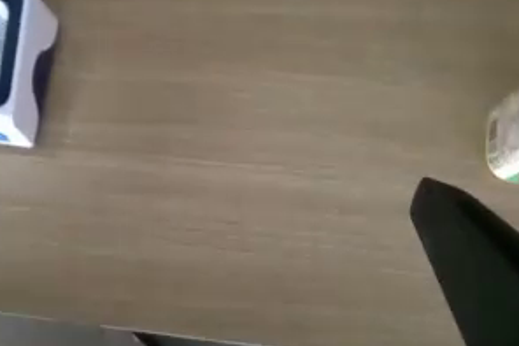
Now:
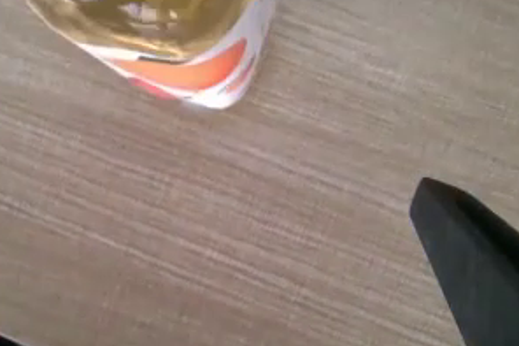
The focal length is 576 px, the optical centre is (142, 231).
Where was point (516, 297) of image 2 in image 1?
on the gripper
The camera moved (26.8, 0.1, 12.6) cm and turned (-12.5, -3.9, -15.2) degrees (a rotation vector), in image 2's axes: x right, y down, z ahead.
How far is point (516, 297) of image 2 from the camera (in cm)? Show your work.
Same point in image 1: it moves with the camera, so can't triangulate
Estimated depth ≈ 8.8 cm
